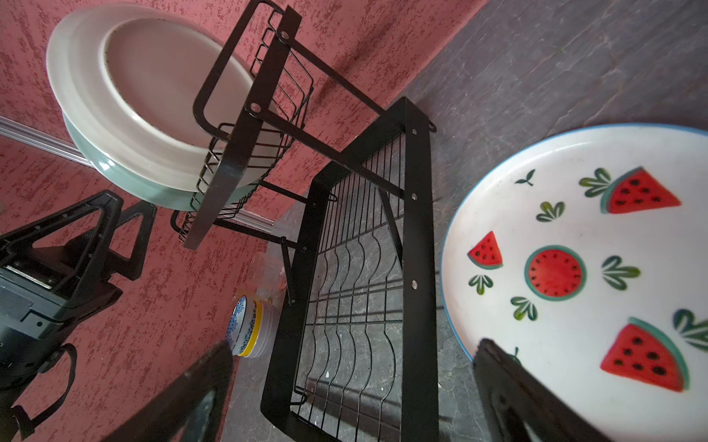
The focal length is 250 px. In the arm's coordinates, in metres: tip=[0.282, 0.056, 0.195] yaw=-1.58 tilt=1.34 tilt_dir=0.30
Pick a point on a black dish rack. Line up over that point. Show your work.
Black dish rack: at (360, 390)
Where the gripper would land: (545, 394)
Offset right in the image ~ -0.215 m
Offset up in the image ~ 0.028 m
Image right, in the arm's axes = (cos(yaw), sin(yaw)) = (cos(-1.58), sin(-1.58)) = (-0.009, -1.000)
Image up, in the arm's axes = (-sin(yaw), cos(yaw)) = (1.000, -0.009)
Move = offset right * image right + offset up * image up = -0.215 * (-0.009, -1.000) + 0.028 * (1.000, -0.009) = (0.030, 0.215) m
Goal = tip + move = (0.282, 0.056) + (0.030, 0.215) = (0.312, 0.271) m
Length of the move = sqrt(0.030**2 + 0.215**2) = 0.217 m
Already lined up (within 0.02 m)? 0.217 >= 0.02, so no
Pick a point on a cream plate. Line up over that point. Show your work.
Cream plate: at (576, 249)
Where the gripper would land: (545, 394)
Offset right in the image ~ 0.062 m
Offset up in the image ~ 0.080 m
Image right, in the arm's axes = (cos(yaw), sin(yaw)) = (cos(-1.58), sin(-1.58)) = (-0.009, -1.000)
Image up, in the arm's axes = (-sin(yaw), cos(yaw)) = (1.000, -0.009)
Move = offset right * image right + offset up * image up = 0.062 * (-0.009, -1.000) + 0.080 * (1.000, -0.009) = (0.079, -0.063) m
Goal = tip + move = (0.282, 0.056) + (0.079, -0.063) = (0.361, -0.007) m
Length of the move = sqrt(0.079**2 + (-0.063)**2) = 0.101 m
Already lined up (within 0.02 m)? 0.101 >= 0.02, so no
